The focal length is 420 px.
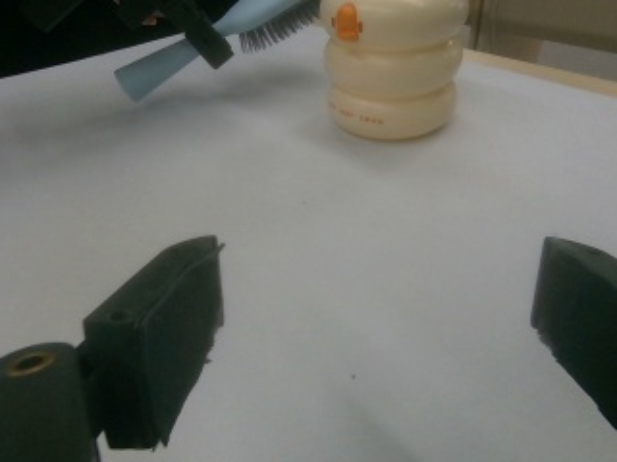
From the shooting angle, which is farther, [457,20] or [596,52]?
[596,52]

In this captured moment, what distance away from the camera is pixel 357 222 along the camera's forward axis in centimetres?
24.5

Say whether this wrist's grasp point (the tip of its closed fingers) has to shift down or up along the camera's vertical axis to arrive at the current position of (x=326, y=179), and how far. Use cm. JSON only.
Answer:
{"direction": "up", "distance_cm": 4.3}

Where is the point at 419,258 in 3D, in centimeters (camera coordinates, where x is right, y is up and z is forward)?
(5.9, -1.5, 21.8)

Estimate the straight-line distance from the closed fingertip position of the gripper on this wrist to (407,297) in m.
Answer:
0.096

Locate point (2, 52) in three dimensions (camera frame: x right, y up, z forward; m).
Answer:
(-0.402, 0.236, 0.582)

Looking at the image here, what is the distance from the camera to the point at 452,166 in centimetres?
28.1

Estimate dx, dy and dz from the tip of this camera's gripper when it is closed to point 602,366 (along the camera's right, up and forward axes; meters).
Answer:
(0.038, -0.017, -0.037)

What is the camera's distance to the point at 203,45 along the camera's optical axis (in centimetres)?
35.8

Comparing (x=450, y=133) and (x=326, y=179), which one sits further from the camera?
(x=450, y=133)

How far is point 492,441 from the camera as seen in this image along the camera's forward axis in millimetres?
146

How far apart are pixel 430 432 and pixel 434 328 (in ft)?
0.155

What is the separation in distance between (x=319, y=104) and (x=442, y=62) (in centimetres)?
12.4

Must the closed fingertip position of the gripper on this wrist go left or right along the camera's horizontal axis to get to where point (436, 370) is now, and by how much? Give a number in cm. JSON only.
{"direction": "right", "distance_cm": 3.6}

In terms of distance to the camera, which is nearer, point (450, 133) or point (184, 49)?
point (450, 133)

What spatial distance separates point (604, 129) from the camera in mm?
303

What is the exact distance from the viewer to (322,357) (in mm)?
180

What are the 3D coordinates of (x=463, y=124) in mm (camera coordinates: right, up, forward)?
(124, 85, 324)

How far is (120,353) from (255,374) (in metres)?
0.120

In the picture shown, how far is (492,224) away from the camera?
0.766ft

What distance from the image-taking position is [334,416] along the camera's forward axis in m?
0.159

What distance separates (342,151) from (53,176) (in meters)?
0.209

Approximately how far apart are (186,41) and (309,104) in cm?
12.0

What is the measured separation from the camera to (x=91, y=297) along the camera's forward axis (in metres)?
0.219

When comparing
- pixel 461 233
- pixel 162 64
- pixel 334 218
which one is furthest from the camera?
pixel 162 64

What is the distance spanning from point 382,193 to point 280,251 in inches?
3.09

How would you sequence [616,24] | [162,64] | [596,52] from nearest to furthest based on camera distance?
[162,64] → [616,24] → [596,52]
